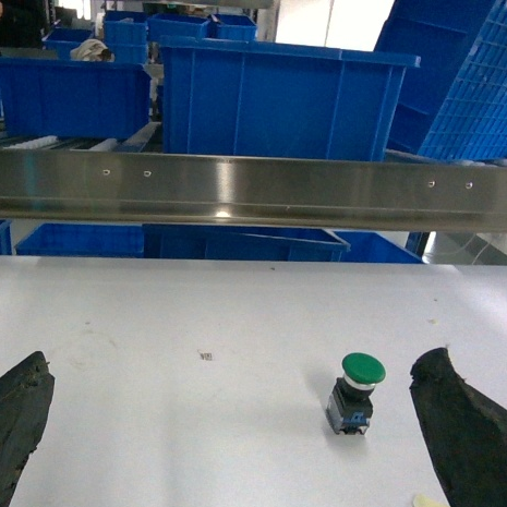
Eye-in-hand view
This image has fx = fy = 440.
**depth from camera for the green button near [357, 389]
No need to be exact.**
38 cm

**Q: Based on the wrist camera image, which vertical direction must the end effector shift to point directly at the green button near [357, 389]?**
down

**What is the lateral distance, with direction, from the gripper tips to the green button near [357, 389]? No need to be exact.**
13 cm to the right

